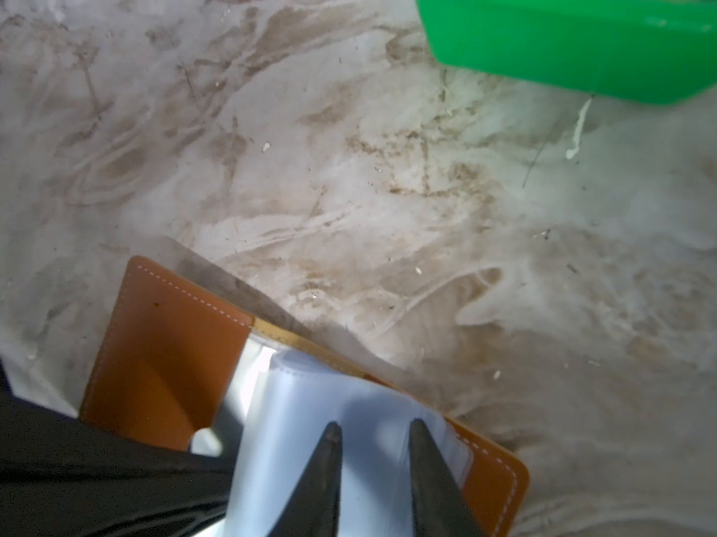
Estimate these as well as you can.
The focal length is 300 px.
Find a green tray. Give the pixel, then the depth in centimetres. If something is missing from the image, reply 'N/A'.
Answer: (603, 56), 7.1 centimeters
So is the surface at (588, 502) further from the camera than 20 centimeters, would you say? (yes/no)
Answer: no
